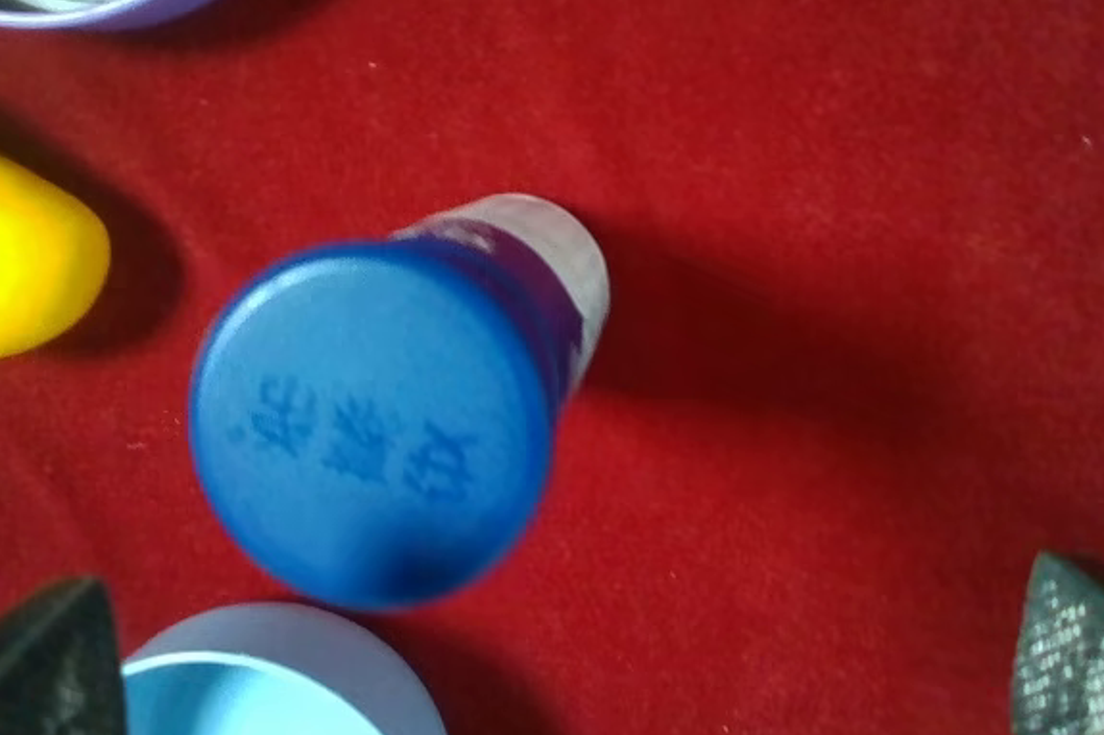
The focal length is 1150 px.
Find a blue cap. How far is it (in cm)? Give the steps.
Position in the image: (375, 402)
Endpoints: (288, 262), (456, 585)
Size in the image = √((456 − 288)² + (585 − 262)²) = 364 px
Real size ≈ 4.9 cm
Depth = focal length × real size ÷ size in the image = 1150 × 4.9 ÷ 364 = 15.5 cm
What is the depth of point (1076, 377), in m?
0.311
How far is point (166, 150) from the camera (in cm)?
32.9
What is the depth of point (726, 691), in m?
0.336
